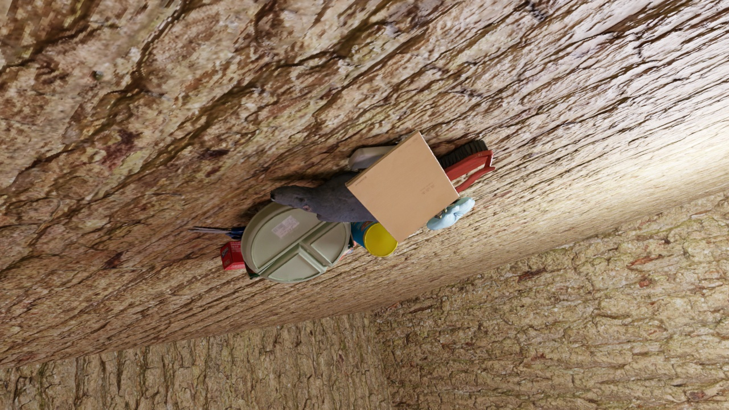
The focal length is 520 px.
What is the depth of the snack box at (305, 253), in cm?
117.7
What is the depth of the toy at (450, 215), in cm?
137.7
